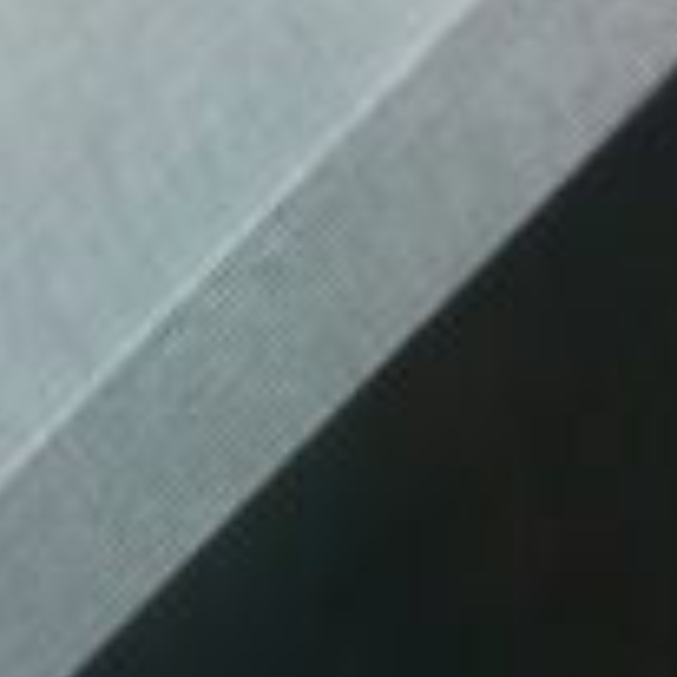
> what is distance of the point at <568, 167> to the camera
46.3 cm
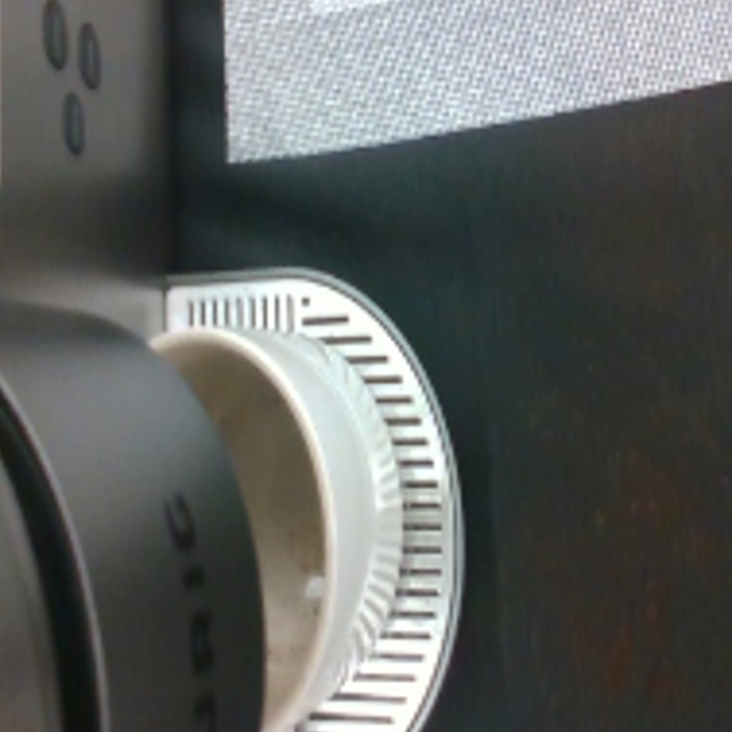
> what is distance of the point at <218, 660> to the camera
18.7 cm
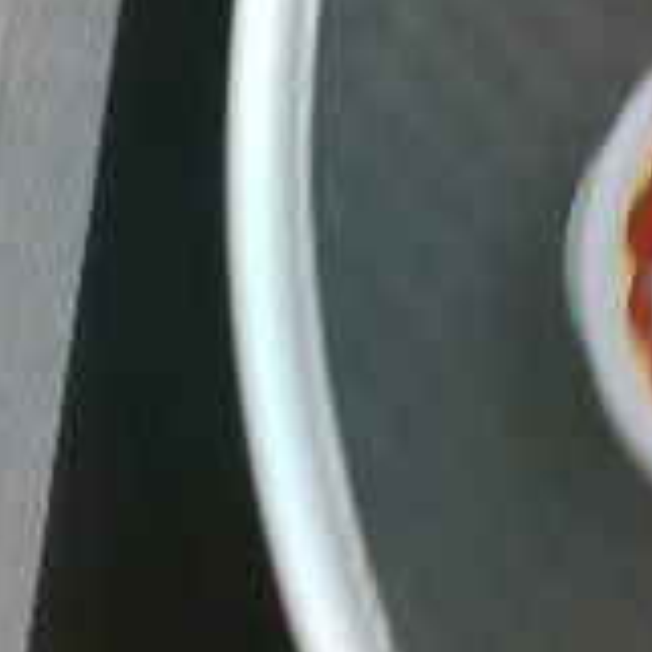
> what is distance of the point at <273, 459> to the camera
20.2 cm
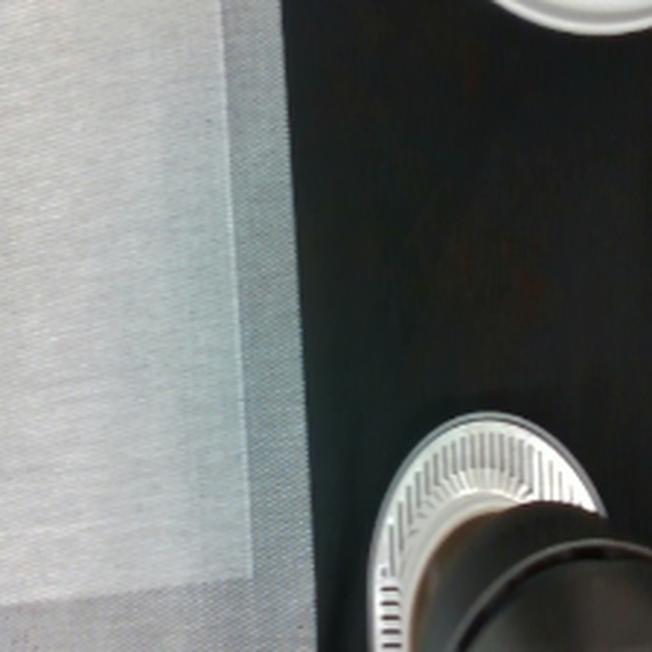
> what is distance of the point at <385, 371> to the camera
47.1 cm
